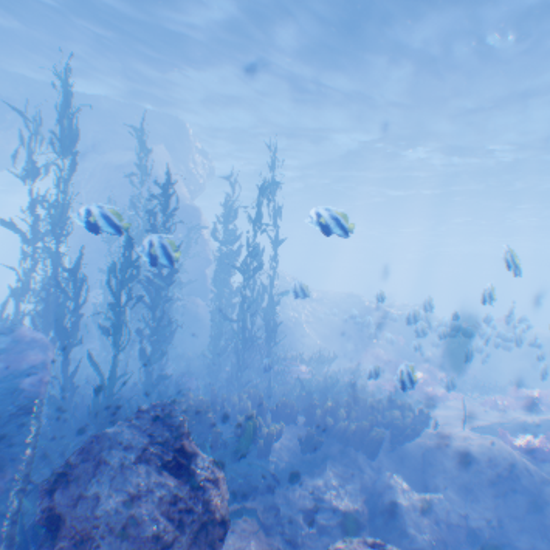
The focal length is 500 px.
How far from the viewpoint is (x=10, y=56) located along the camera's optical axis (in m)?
20.4

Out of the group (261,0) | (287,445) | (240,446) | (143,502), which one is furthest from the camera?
(261,0)

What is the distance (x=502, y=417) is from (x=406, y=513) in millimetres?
10352

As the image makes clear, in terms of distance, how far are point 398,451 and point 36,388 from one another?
7.97m

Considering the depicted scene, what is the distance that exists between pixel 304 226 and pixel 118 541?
57.5 metres

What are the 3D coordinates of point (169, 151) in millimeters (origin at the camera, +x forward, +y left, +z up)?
(26184, 5633, 6727)

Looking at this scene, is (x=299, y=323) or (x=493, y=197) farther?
(x=493, y=197)

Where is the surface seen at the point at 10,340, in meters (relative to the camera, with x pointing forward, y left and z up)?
(7.84, 4.12, -0.98)

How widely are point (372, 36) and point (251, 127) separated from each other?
36.6 ft

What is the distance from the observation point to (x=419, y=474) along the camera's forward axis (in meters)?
11.2

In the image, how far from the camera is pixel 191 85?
71.9ft

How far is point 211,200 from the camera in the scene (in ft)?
158

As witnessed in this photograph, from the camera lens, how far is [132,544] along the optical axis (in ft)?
11.9

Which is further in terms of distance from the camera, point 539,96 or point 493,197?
point 493,197

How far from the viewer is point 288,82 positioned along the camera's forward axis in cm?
2080

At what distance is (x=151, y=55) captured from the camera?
759 inches

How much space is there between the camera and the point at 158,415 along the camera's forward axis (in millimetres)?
4398

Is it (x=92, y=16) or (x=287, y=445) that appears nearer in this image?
(x=287, y=445)

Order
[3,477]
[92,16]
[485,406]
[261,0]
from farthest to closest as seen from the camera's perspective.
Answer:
[485,406] > [92,16] > [261,0] > [3,477]

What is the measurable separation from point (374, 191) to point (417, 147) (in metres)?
11.3

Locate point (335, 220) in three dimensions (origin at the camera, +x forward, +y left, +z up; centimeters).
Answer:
(704, -87, 80)

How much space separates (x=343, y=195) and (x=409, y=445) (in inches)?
1262

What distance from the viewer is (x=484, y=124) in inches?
935
